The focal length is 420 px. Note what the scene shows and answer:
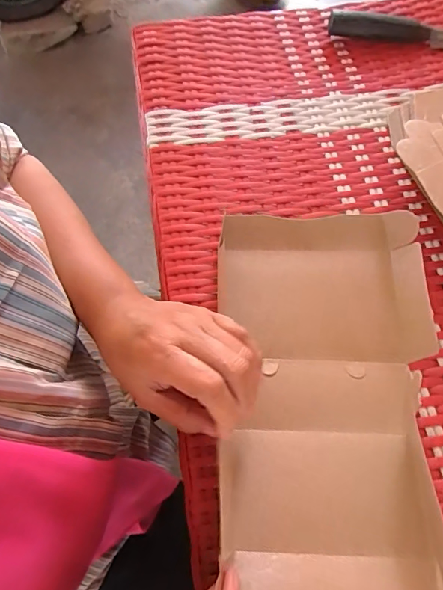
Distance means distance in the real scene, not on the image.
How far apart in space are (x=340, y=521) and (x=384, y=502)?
3.2 centimetres

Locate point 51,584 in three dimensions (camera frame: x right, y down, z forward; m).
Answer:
(-0.102, 0.171, 0.258)

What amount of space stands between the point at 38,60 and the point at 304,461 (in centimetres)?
171.6

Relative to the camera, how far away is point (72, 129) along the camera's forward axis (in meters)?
1.404

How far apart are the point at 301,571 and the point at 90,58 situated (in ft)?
5.766

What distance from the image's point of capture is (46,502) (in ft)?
0.816

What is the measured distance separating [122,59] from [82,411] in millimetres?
1627

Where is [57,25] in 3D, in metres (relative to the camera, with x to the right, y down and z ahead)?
(-0.584, -0.967, 1.406)

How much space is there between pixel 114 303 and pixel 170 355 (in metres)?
0.081

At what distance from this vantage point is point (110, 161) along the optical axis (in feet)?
4.353

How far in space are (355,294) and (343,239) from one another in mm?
45

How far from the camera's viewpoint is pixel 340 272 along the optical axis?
13.67 inches

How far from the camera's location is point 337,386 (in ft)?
1.053

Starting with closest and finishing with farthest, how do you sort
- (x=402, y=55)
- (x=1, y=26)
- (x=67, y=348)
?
(x=67, y=348)
(x=402, y=55)
(x=1, y=26)

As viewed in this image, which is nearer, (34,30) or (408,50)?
(408,50)

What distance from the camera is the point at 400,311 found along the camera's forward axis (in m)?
0.338

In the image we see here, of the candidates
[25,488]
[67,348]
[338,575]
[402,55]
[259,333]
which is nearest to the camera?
[25,488]

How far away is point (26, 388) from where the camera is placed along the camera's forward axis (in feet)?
0.812

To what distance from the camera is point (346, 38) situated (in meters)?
0.461

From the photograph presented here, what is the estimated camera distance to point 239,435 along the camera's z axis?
30.0 cm

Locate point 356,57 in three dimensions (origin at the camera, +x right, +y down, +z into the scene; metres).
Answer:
(0.146, -0.258, 0.454)

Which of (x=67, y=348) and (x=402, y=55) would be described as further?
(x=402, y=55)

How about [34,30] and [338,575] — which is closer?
[338,575]
